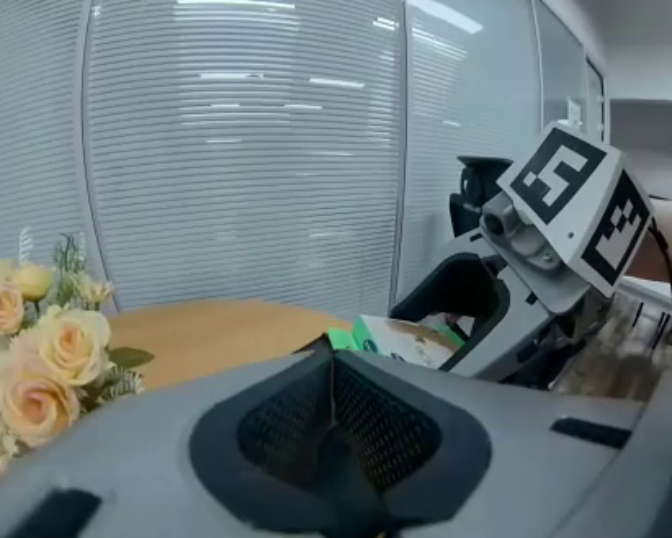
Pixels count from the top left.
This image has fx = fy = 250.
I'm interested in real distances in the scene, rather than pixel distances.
Between the spot at (527, 304) and the spot at (146, 41), the distance is 977 millimeters.
Of the bandage box at (398, 339) and the spot at (146, 41), the shallower in depth is the bandage box at (398, 339).
From where the picture was taken, the spot at (314, 18) is about 550 millimeters away.
Of the spot at (257, 44) and the spot at (527, 304), the one sitting further away is the spot at (257, 44).
